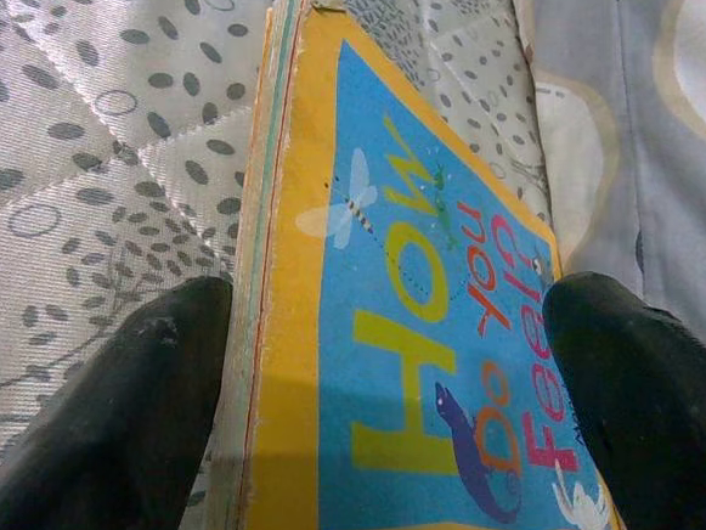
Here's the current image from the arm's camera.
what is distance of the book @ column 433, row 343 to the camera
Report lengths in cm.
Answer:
12.9 cm
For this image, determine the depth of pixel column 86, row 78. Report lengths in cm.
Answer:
13.5 cm
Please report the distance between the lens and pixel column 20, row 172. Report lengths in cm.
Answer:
11.8 cm
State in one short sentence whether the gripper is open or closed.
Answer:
The gripper is open, with its two fingers spread apart.
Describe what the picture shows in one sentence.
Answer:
A worn children's book with colourful lettering and animal drawings on its cover lies on patterned bedding, with a dark gripper finger on either side.
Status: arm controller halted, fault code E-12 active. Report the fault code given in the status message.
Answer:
Fault code E-12
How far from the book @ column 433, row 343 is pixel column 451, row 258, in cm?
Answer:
3.4 cm
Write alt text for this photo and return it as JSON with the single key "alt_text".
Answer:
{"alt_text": "A children's book titled 'How Do You Feel?' with a blue and yellow cover, lying on patterned fabric between two dark gripper fingers."}
